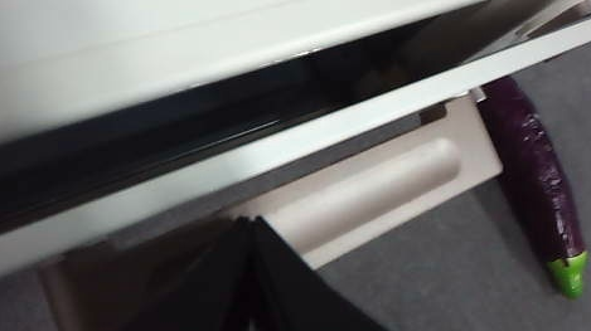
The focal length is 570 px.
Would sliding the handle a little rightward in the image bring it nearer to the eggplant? yes
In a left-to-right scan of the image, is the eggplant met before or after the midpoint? after
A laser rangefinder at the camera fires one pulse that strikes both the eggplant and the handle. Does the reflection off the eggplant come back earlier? no
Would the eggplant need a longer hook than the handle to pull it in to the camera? yes
